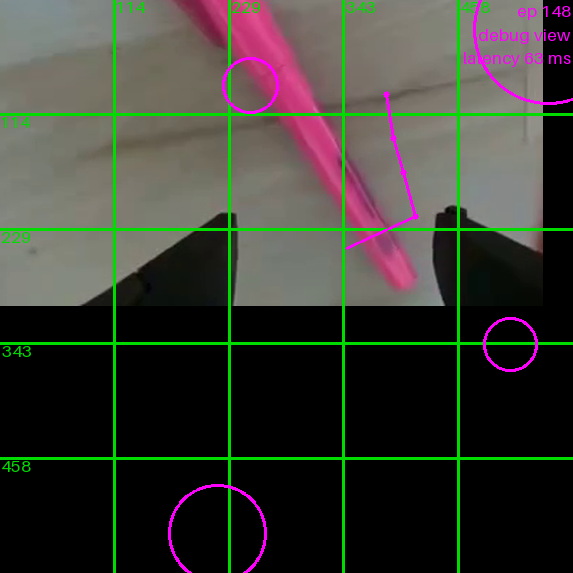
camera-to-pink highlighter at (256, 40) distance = 0.101 meters
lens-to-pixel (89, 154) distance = 0.113 meters
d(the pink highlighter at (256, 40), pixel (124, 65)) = 0.031 meters
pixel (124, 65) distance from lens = 0.106 meters
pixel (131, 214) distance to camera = 0.120 meters
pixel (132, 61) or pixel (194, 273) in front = Pixel (194, 273)
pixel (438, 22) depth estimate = 0.107 meters
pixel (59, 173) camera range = 0.115 meters
